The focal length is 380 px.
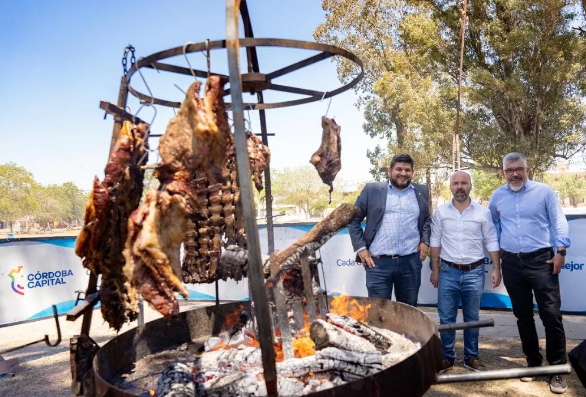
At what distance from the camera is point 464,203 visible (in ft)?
14.9

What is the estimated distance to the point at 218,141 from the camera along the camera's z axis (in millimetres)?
2543

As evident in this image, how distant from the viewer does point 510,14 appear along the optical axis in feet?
58.5

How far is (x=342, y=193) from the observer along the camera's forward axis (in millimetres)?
56469

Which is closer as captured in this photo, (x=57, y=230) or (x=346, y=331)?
(x=346, y=331)

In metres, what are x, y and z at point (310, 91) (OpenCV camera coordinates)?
(0.17, -1.01, 3.55)

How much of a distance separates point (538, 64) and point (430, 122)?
17.5 ft

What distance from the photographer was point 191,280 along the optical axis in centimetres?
293

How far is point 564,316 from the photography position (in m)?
6.41

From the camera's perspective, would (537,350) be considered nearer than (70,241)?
Yes

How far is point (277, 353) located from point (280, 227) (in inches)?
193

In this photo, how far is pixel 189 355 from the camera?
11.1 ft

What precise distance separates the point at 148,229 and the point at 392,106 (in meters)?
21.8

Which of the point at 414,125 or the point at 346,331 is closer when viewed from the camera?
the point at 346,331

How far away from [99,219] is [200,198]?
2.50 ft

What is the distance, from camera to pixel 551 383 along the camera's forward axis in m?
3.98

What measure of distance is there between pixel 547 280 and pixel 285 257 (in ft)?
9.59

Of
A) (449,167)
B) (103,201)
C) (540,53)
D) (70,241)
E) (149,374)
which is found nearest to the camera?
(103,201)

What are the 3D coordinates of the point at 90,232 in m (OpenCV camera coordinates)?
(-1.34, 0.22, 2.49)

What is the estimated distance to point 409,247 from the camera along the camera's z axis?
14.3ft

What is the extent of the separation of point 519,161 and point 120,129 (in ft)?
13.5

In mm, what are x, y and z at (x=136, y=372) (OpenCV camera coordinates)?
(-1256, 1404, 3027)

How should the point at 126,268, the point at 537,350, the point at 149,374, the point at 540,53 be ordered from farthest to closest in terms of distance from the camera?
the point at 540,53 > the point at 537,350 > the point at 149,374 > the point at 126,268
